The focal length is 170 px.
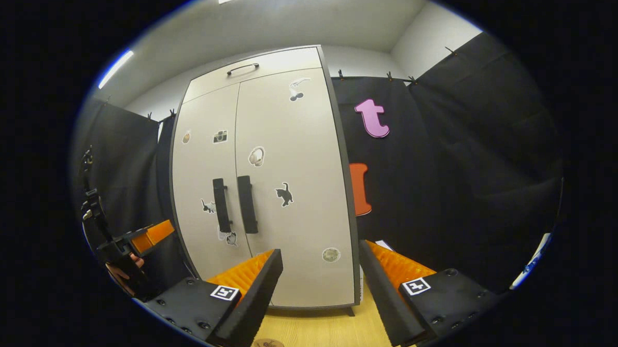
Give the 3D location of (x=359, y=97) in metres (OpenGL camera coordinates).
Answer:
(0.311, 0.550, -0.913)

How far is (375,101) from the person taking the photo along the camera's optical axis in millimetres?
904

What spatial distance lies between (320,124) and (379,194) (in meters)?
0.671

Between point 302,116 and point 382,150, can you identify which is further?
point 382,150

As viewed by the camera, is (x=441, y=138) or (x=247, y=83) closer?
(x=247, y=83)

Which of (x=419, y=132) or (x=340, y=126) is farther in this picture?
(x=419, y=132)

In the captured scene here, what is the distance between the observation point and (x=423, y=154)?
861 mm

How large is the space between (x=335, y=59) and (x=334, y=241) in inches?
77.04

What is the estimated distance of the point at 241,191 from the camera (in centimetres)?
33.7

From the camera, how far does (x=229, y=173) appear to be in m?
0.379

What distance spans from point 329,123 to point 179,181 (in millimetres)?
479

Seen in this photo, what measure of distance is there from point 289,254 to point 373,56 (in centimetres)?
231.8

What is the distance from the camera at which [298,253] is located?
356 mm

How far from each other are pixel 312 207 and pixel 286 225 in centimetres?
7.8

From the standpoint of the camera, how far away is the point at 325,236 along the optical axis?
0.357 meters

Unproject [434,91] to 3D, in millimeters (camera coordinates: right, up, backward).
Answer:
(824, 629, -733)

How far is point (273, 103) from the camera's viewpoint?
392mm

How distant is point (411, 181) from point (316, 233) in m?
0.786

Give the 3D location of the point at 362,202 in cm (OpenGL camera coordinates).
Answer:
(29.8, -18.5, -87.6)

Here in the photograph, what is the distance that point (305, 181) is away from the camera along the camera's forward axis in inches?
14.54

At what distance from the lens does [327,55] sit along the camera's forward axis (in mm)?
1431
